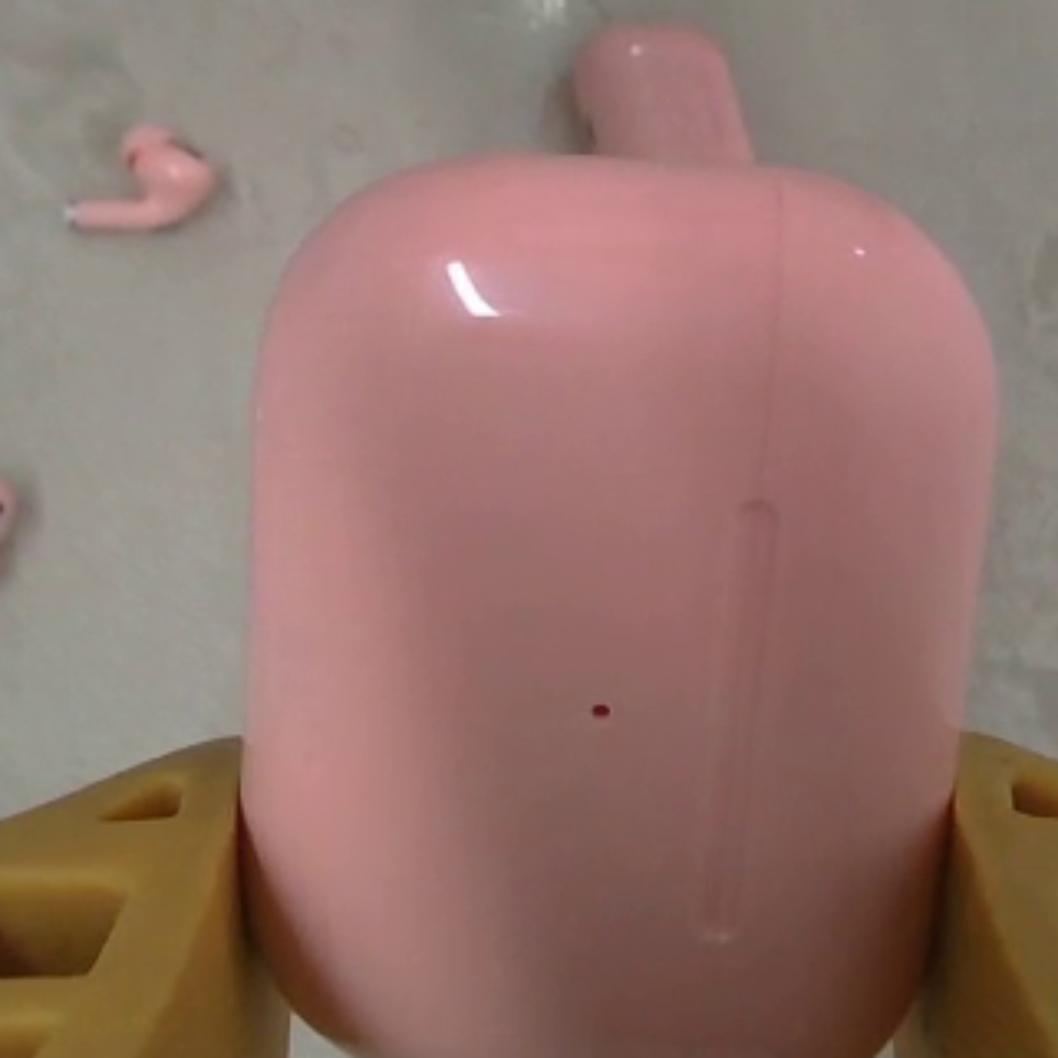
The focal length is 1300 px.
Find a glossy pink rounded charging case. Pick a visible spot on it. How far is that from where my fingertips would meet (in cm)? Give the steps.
Where the fingertips would meet: at (598, 809), depth ~ 9.4 cm
Glossy pink rounded charging case: at (614, 614), depth ~ 7.1 cm
Forward = object depth - fingertip depth = 7.1 - 9.4 = -2.3 cm
Right of the fingertips ~ 0.1 cm
Down from the fingertips ~ -1.9 cm
Distance = sqrt(forward**2 + right**2 + down**2) = sqrt((-2.3)**2 + 0.1**2 + (-1.9)**2) = 3.0 cm
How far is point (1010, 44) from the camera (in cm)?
43.8
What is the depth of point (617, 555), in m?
0.070
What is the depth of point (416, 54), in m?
0.339
